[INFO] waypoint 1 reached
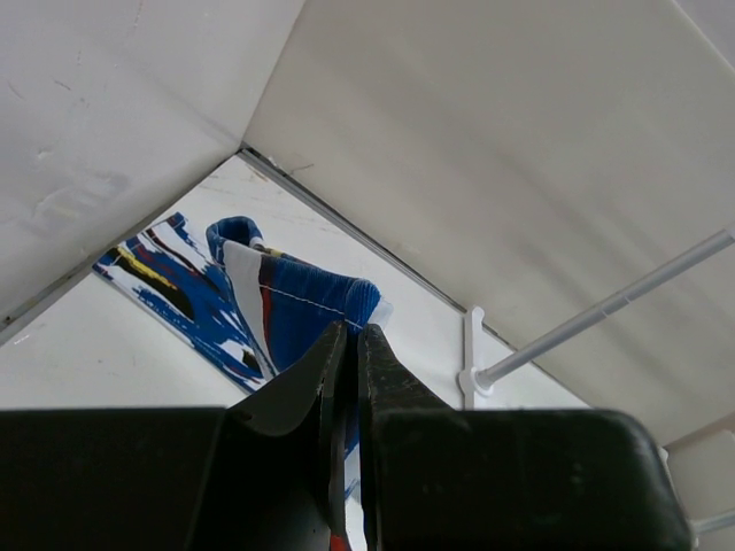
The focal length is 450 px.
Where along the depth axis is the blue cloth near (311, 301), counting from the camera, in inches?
6.0in.
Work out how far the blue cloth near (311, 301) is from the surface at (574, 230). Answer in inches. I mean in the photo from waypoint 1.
29.6in.
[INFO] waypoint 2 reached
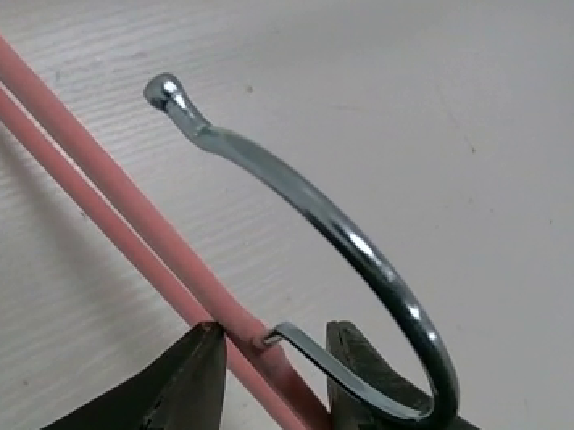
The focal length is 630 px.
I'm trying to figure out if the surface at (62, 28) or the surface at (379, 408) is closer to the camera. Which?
The surface at (379, 408).
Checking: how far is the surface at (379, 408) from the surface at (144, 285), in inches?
6.3in.
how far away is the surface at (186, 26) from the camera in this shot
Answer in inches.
10.1in.
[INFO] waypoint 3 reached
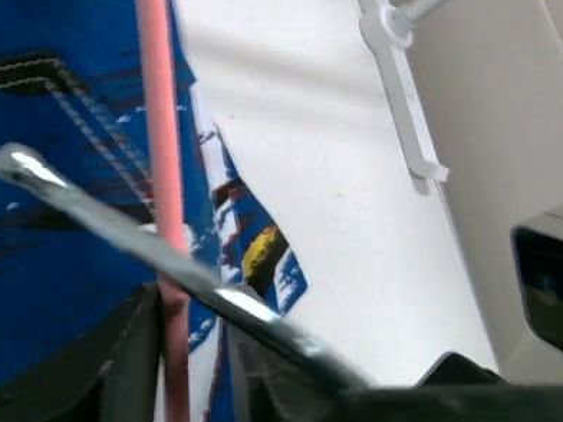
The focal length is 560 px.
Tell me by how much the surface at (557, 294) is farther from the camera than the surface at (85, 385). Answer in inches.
3.7in.
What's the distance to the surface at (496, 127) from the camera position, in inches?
26.0in.
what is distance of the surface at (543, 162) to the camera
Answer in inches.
24.7in.
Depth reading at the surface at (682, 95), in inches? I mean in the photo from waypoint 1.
25.4in.
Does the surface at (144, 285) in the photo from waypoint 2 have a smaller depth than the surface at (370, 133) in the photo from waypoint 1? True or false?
True.
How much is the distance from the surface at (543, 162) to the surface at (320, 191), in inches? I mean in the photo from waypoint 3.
11.0in.
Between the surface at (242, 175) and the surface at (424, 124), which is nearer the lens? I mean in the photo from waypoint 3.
The surface at (242, 175).
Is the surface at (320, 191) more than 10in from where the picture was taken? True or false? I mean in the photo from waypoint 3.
True.
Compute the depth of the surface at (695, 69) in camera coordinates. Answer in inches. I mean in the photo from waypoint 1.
24.6in.
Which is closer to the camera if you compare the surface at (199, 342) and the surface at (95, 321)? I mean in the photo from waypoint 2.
The surface at (199, 342).
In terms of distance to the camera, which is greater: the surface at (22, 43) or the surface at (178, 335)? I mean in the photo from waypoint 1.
The surface at (178, 335).
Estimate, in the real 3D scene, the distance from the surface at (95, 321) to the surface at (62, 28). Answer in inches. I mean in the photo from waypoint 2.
4.2in.
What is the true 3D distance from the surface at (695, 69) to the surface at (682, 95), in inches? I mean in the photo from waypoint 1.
1.4in.
